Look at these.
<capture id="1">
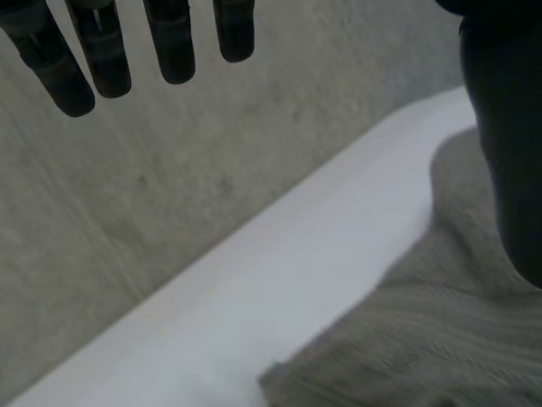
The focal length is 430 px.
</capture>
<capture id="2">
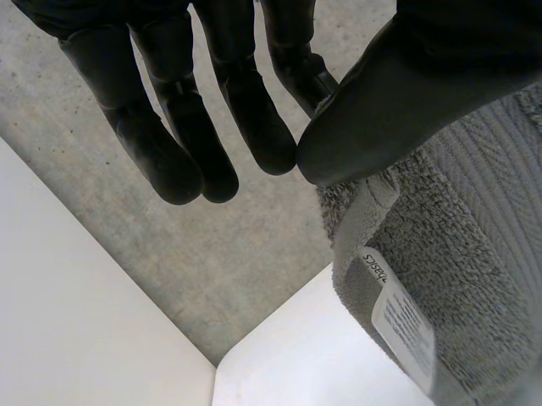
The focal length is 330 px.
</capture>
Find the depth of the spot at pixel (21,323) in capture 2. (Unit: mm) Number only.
390
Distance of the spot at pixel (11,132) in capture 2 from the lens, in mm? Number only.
653
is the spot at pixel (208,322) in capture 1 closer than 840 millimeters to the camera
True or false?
True
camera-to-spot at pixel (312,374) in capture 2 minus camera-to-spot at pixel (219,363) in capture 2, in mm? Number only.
-255
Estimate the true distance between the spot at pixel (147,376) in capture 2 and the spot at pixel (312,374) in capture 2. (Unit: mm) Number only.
254
